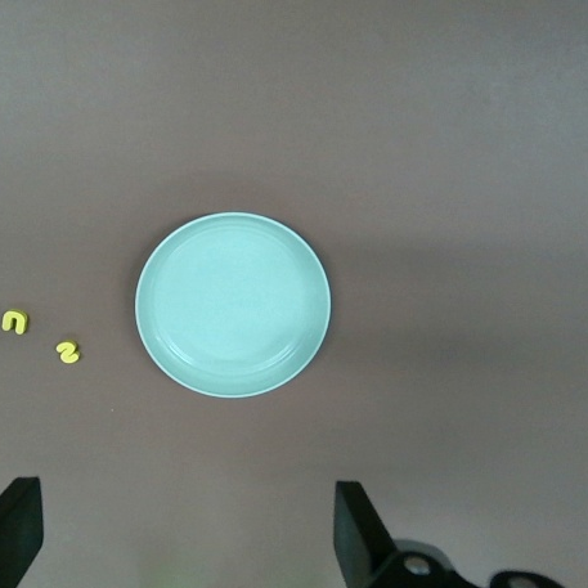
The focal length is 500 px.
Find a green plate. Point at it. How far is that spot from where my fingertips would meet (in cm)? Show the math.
Where the fingertips would meet: pixel (192, 492), depth ≈ 16.4 cm
Green plate: pixel (233, 303), depth ≈ 52.6 cm
Ahead = object depth - fingertip depth = 52.6 - 16.4 = 36.2 cm
Right of the fingertips ≈ 1.9 cm
Down from the fingertips ≈ -6.8 cm
Straight-line distance = sqrt(ahead^2 + right^2 + down^2) = sqrt(36.2^2 + 1.9^2 + (-6.8)^2) = 36.9 cm
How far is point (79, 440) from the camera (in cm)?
58.4
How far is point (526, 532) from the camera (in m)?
0.627
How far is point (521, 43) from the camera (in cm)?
45.0
